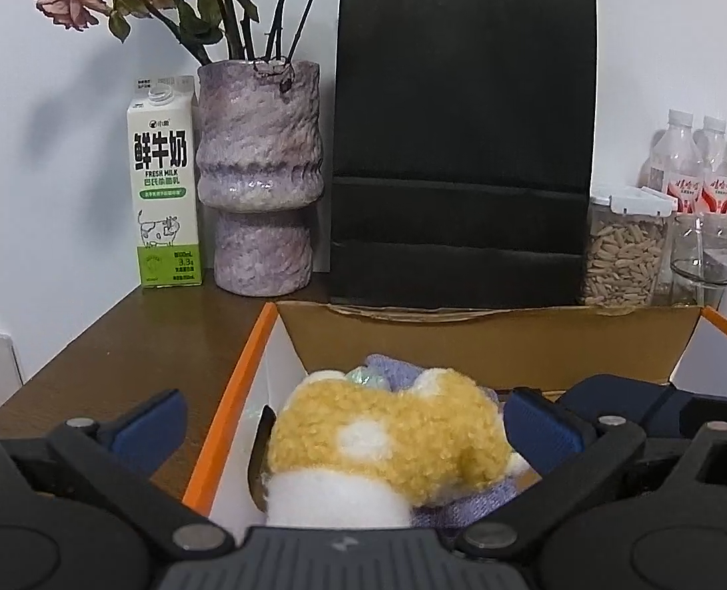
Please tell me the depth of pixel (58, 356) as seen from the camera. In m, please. 0.377
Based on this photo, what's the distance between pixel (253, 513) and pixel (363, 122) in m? 0.367
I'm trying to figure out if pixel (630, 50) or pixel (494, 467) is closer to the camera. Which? pixel (494, 467)
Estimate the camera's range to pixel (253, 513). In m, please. 0.193
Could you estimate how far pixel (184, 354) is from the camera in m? 0.400
